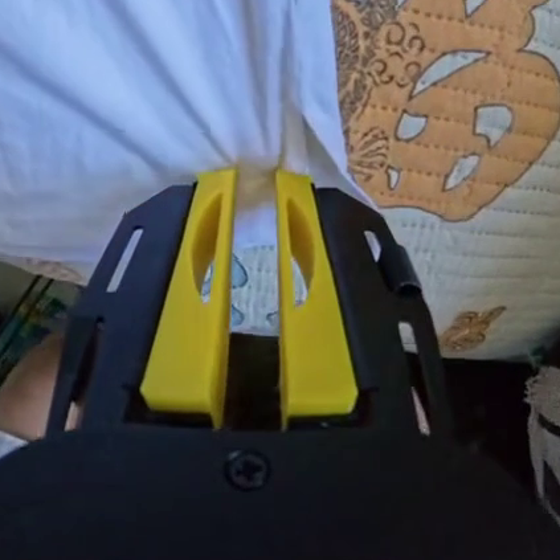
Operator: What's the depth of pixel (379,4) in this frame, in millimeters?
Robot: 96
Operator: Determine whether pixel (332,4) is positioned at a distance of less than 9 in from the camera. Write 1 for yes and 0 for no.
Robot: 1
